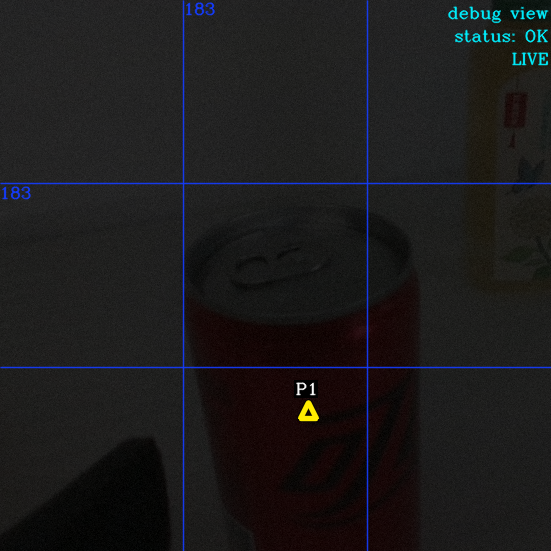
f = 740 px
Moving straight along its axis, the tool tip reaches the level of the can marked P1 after 4.5 cm.
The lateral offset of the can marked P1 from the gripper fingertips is 1.8 cm left.
